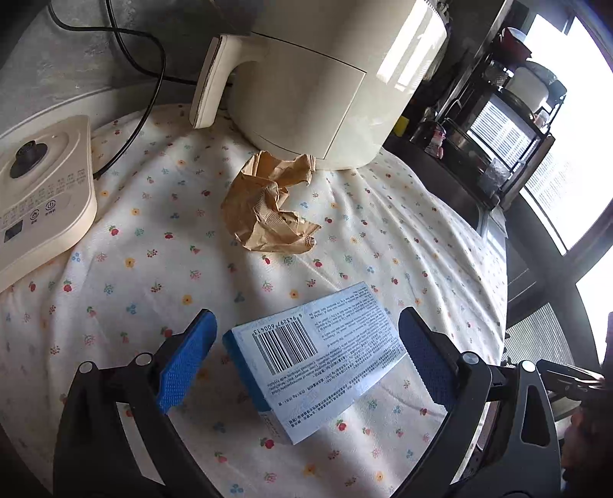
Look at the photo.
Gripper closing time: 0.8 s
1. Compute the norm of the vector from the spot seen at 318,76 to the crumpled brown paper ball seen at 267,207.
~0.137 m
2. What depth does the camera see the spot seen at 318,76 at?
0.175 m or so.
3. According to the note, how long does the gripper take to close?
The gripper takes 0.8 s to close.
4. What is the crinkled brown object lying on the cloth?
Crumpled brown paper
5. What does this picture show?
A gripper with blue pads reaches toward a box with a barcode on a patterned tablecloth, with crumpled brown paper and cream-coloured appliances nearby.
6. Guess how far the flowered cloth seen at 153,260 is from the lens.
It's about 0.137 m away.
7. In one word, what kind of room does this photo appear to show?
Kitchen
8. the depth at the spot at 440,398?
I'd estimate 0.063 m.
